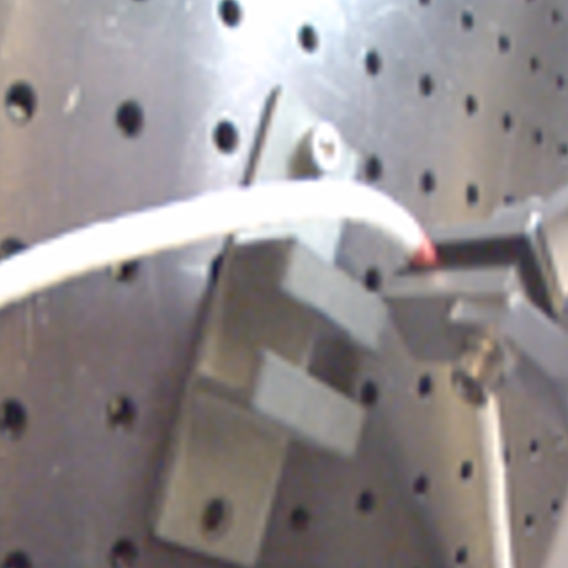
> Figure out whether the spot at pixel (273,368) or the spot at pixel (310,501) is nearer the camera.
the spot at pixel (273,368)
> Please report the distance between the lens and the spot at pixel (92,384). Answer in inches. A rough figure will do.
4 inches
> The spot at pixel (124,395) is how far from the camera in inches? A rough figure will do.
5 inches
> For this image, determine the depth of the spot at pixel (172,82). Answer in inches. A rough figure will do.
5 inches
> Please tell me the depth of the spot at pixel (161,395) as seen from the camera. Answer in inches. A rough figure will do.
5 inches
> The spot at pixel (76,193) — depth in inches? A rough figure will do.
4 inches
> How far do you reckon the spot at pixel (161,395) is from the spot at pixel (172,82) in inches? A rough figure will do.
2 inches
